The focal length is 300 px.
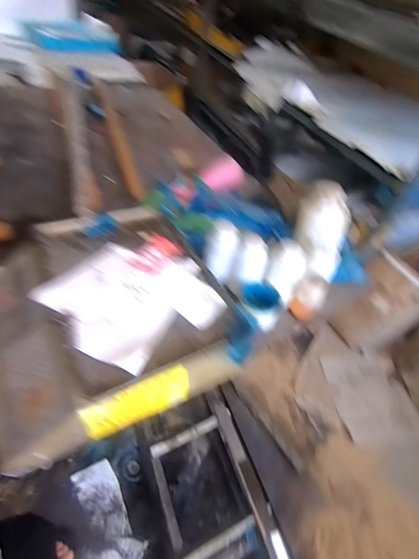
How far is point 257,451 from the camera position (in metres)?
1.129

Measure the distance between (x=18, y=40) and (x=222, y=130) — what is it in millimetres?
1269

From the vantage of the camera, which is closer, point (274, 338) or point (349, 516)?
point (349, 516)

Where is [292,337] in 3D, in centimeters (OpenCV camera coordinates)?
(40.9, 28.8, 149.8)

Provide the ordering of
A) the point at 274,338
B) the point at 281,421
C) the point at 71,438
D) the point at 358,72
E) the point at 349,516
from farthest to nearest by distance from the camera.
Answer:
the point at 358,72 → the point at 274,338 → the point at 281,421 → the point at 349,516 → the point at 71,438

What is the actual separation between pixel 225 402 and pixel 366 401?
71.9 centimetres

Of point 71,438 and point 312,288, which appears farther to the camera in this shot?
point 312,288

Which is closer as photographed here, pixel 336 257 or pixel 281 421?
pixel 336 257

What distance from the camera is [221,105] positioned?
6.885 feet

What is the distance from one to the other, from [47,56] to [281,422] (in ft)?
7.044

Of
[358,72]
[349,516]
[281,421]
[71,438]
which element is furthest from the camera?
[358,72]

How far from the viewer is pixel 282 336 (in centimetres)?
150.2

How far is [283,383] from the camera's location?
4.450ft

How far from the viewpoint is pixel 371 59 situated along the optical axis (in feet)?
5.942

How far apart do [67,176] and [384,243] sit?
128.7cm

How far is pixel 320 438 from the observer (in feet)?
3.954

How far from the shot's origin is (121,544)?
2.959 feet

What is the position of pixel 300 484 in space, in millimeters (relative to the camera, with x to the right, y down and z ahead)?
(315, 714, 1053)

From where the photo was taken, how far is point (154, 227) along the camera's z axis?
1.878ft

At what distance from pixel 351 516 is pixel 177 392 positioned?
0.991m

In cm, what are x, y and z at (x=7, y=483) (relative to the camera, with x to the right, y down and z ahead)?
(-63.8, 64.4, 95.7)

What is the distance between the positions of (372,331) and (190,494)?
1.056 metres

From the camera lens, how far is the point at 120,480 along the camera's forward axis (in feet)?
3.237
